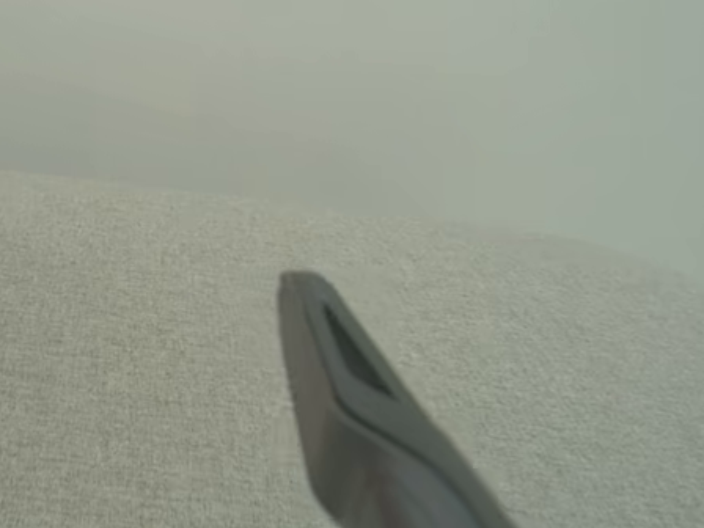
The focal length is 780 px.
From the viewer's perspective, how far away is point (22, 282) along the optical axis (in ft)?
1.01

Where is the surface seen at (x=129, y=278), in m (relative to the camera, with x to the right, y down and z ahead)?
(-0.095, 0.008, 0.335)

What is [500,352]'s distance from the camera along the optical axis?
14.82 inches

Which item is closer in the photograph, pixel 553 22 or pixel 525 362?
pixel 525 362

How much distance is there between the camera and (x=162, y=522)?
0.23m

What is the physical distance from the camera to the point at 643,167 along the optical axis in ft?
2.87

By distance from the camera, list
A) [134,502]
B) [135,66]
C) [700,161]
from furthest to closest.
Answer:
1. [700,161]
2. [135,66]
3. [134,502]

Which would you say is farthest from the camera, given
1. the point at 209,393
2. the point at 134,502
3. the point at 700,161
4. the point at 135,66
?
the point at 700,161

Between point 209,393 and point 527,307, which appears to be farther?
point 527,307

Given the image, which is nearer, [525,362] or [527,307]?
[525,362]

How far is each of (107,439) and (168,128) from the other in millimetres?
505

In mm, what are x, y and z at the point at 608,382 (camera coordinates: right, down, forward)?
(105, 50, 385)

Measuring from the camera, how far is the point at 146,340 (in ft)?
0.98

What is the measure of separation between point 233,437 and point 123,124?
49.9 centimetres

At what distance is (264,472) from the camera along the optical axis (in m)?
0.26

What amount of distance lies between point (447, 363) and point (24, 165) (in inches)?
19.90

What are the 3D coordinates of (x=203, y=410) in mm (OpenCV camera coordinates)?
(-52, 53, 278)

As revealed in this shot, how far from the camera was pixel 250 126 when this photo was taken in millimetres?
733

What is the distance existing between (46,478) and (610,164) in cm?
73.4

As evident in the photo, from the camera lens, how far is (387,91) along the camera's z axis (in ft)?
2.46

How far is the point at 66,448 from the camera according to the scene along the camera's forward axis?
9.49 inches

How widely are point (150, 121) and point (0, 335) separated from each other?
1.519 ft
